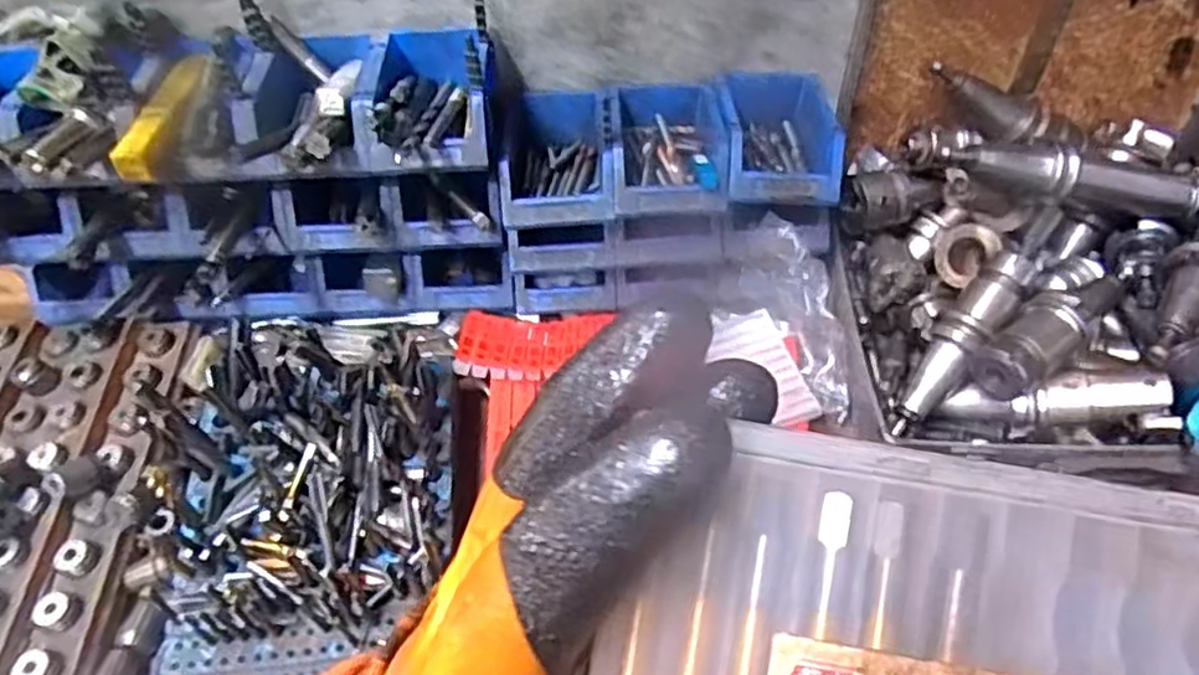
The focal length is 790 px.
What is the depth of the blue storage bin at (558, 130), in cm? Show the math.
Edges: (559, 91), (558, 226)
Actual size ~ 13.2 cm
Size in the image = sqrt((559 - 558)**2 + (226 - 91)**2) = 135 px
Distance from the camera = focal length * actual size / size in the image = 790 * 13.2 / 135 = 77.2 cm
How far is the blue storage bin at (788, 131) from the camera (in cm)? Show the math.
Edges: (780, 72), (780, 204)
Actual size ~ 12.9 cm
Size in the image = 204 - 72 = 132 px
Distance from the camera = focal length * actual size / size in the image = 790 * 12.9 / 132 = 77.2 cm
